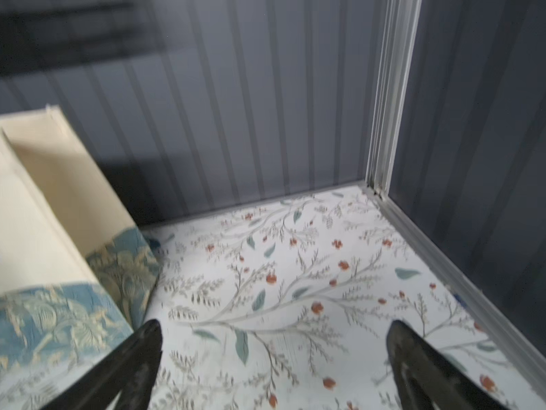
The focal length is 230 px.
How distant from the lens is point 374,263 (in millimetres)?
331

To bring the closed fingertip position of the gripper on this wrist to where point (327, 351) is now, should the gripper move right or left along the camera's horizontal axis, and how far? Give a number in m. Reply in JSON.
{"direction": "right", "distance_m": 0.058}

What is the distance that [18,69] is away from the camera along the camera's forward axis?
346 millimetres

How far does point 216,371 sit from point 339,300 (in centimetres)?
16.2

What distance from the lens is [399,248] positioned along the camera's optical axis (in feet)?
1.137

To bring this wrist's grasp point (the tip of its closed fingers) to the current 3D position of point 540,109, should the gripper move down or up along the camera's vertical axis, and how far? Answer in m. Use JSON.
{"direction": "up", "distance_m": 0.140}

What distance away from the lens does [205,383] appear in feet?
0.799

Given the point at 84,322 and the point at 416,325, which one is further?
the point at 84,322

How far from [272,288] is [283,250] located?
0.220 ft

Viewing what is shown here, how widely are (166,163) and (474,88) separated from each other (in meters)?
0.505

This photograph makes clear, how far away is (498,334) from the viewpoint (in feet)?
0.824

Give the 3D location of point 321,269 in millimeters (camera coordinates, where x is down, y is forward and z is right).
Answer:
(87, 335, 70)

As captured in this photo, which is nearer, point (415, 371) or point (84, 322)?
point (415, 371)

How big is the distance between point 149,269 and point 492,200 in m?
0.484

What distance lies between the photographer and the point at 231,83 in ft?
1.295

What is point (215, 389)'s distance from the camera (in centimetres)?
23.8

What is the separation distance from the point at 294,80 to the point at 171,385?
441 millimetres

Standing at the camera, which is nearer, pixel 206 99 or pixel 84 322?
pixel 84 322

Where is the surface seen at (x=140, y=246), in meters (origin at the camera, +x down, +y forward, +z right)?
(0.056, 0.338, -0.193)

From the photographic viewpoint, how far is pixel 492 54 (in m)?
0.264

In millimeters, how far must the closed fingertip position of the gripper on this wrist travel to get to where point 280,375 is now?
185

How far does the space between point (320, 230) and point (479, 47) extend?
12.11 inches

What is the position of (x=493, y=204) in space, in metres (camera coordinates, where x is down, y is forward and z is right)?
(-0.001, 0.293, 0.286)

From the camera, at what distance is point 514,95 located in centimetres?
24.9

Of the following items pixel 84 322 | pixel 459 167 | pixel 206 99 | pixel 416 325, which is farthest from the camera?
pixel 206 99

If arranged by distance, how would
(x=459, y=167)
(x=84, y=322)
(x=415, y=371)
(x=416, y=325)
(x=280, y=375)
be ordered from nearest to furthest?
1. (x=415, y=371)
2. (x=280, y=375)
3. (x=416, y=325)
4. (x=84, y=322)
5. (x=459, y=167)

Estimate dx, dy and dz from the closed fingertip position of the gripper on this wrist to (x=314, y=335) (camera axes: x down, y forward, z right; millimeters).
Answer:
(91, 171, 46)
